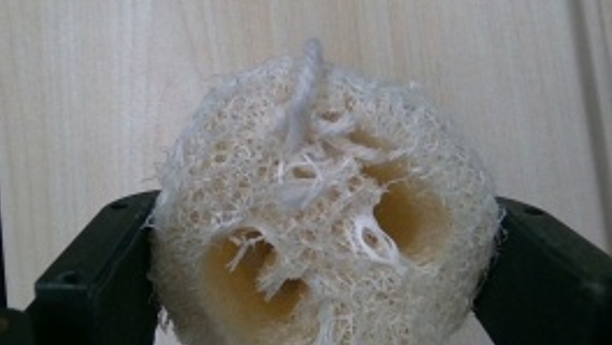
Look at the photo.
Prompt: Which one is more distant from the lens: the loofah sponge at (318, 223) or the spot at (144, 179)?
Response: The spot at (144, 179).

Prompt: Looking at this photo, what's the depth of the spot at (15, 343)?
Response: 0.058 m.

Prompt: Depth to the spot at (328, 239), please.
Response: 0.079 m.

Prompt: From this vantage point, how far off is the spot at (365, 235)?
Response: 0.081 m.

